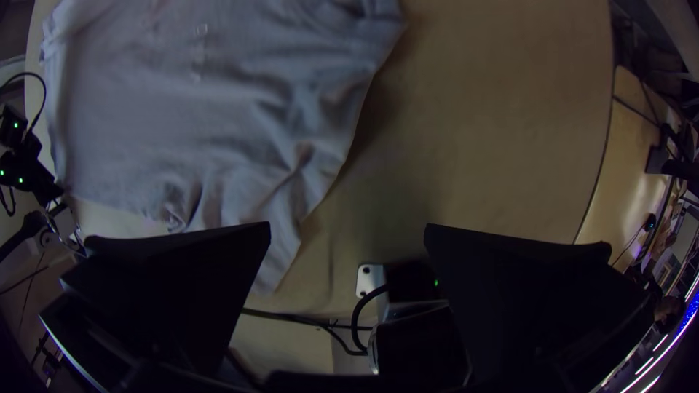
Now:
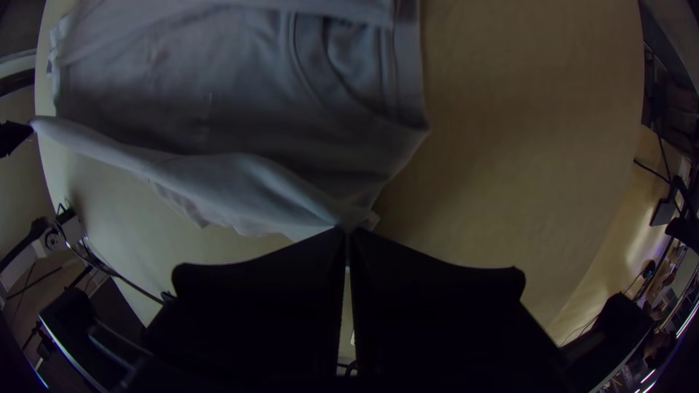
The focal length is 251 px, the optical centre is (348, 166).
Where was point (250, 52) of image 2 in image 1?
out of view
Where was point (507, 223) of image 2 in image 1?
[499, 126]
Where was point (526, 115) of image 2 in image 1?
[493, 22]
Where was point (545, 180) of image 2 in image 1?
[526, 83]
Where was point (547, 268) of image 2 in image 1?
[549, 186]
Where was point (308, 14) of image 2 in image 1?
out of view
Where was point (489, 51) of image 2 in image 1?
out of view
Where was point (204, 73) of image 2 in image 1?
[203, 11]
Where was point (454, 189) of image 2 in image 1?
[439, 88]
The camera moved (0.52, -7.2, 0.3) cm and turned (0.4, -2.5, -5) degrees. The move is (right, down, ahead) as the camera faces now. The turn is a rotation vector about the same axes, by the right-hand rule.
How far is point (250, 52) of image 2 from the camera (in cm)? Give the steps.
In image 1: out of view, so can't triangulate
Estimated depth ≈ 15.6 cm
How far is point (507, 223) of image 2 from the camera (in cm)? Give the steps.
In image 1: (499, 126)
Lens distortion: too large to triangulate
Estimated depth ≈ 18.5 cm
